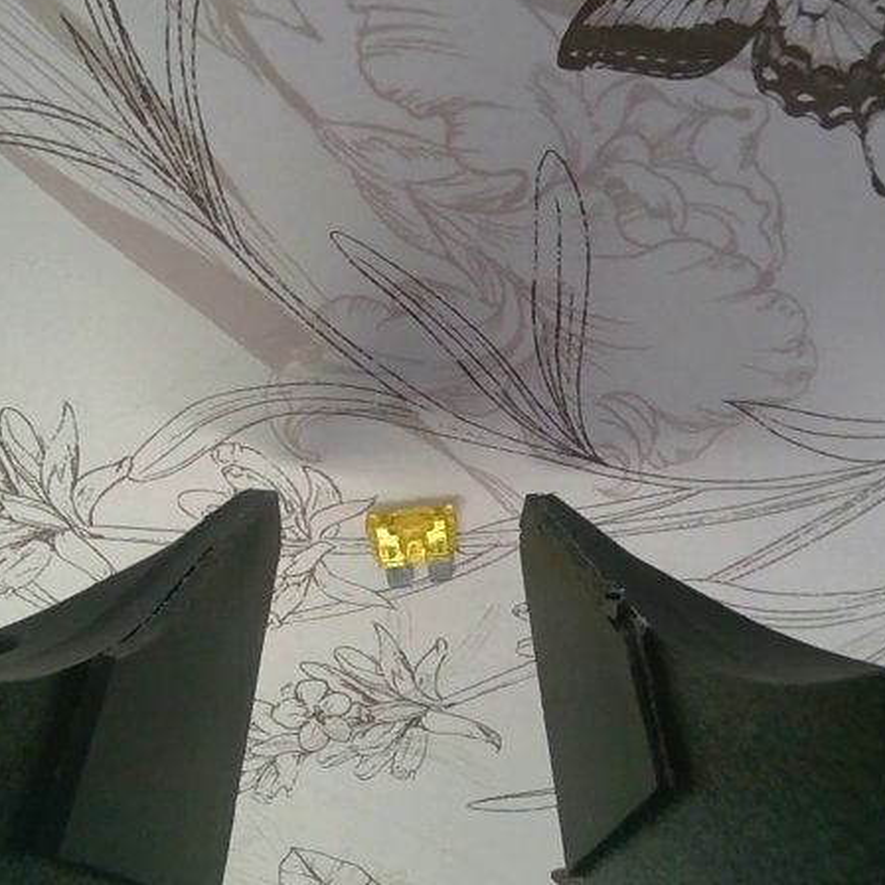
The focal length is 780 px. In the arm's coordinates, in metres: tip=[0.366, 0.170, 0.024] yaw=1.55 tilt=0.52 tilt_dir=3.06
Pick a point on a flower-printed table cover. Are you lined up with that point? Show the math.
Flower-printed table cover: pixel (648, 232)
Where the gripper would land: (382, 475)
Error right in the picture ≈ 0.051 m
Error up in the picture ≈ 0.050 m
Picture right, in the arm's axes = (cos(yaw), sin(yaw)) = (cos(1.55), sin(1.55)) = (0.021, 1.000)
Picture up, in the arm's axes = (-sin(yaw), cos(yaw)) = (-1.000, 0.021)
Move = error right · picture right + error up · picture up = 0.051 · (0.021, 1.000) + 0.050 · (-1.000, 0.021) = (-0.049, 0.052) m
Goal = tip + move = (0.366, 0.170) + (-0.049, 0.052) = (0.317, 0.222) m
Distance to move = √((-0.049)² + 0.052²) = 0.071 m
Lined up (within 0.02 m)? 0.071 ≥ 0.02, so no
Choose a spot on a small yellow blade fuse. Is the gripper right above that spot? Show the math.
Small yellow blade fuse: pixel (415, 534)
Where the gripper would land: (382, 475)
Error right in the picture ≈ 0.007 m
Error up in the picture ≈ -0.014 m
Picture right, in the arm's axes = (cos(yaw), sin(yaw)) = (cos(1.55), sin(1.55)) = (0.021, 1.000)
Picture up, in the arm's axes = (-sin(yaw), cos(yaw)) = (-1.000, 0.021)
Move = error right · picture right + error up · picture up = 0.007 · (0.021, 1.000) + (-0.014) · (-1.000, 0.021) = (0.014, 0.007) m
Goal = tip + move = (0.366, 0.170) + (0.014, 0.007) = (0.380, 0.177) m
Distance to move = √(0.014² + 0.007²) = 0.016 m
Lined up (within 0.02 m)? 0.016 < 0.02, so yes
